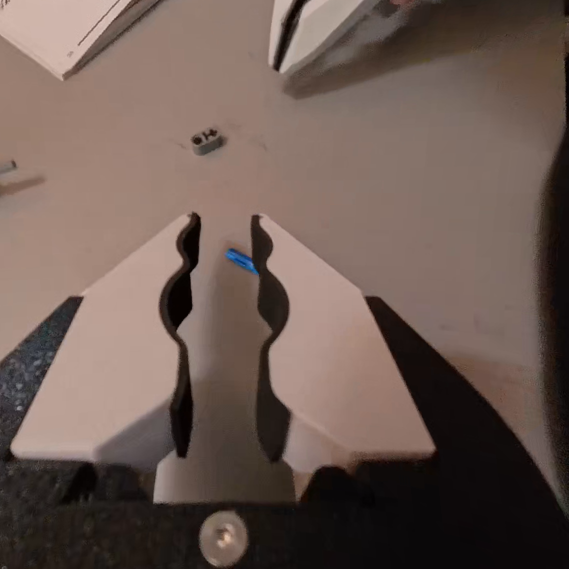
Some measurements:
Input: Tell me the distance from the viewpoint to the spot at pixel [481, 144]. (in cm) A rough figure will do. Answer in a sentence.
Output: Along the camera's viewing axis, the spot at pixel [481, 144] is 20 cm out.
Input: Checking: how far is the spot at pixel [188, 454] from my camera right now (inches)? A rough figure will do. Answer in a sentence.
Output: From the lens, the spot at pixel [188, 454] is about 6 in away.
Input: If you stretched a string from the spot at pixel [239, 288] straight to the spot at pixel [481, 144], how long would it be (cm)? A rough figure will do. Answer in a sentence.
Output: The spot at pixel [239, 288] and the spot at pixel [481, 144] sit about 13 cm from each other.
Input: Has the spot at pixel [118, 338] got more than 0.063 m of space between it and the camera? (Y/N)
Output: Y
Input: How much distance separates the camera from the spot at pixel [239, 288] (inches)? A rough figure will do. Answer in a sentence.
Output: The spot at pixel [239, 288] appears at a camera distance of 7 in.
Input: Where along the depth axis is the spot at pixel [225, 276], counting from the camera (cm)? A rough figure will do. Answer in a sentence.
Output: Seen from the camera, the spot at pixel [225, 276] lies at a depth of 17 cm.
